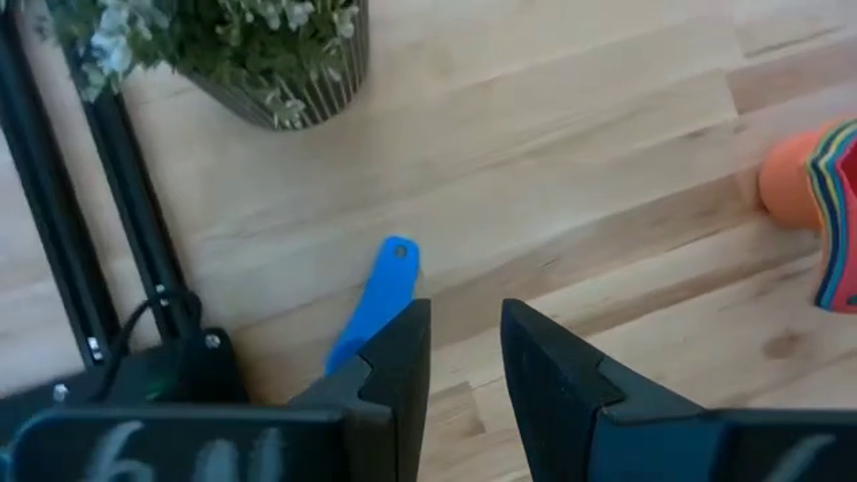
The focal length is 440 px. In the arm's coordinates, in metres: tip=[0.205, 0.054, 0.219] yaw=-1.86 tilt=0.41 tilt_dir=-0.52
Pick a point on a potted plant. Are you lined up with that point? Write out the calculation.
Potted plant: at (272, 54)
Spot straight below the gripper: (417, 284)
Error right in the picture ~ -0.069 m
Error up in the picture ~ 0.103 m
Picture right, in the arm's axes = (cos(yaw), sin(yaw)) = (cos(-1.86), sin(-1.86)) = (-0.285, -0.958)
Picture up, in the arm's axes = (-sin(yaw), cos(yaw)) = (0.958, -0.285)
Move = error right * picture right + error up * picture up = -0.069 * (-0.285, -0.958) + 0.103 * (0.958, -0.285) = (0.118, 0.037) m
Goal = tip + move = (0.205, 0.054) + (0.118, 0.037) = (0.323, 0.091) m
Distance to move = sqrt(0.118**2 + 0.037**2) = 0.124 m
Lined up (within 0.02 m)? 0.124 >= 0.02, so no
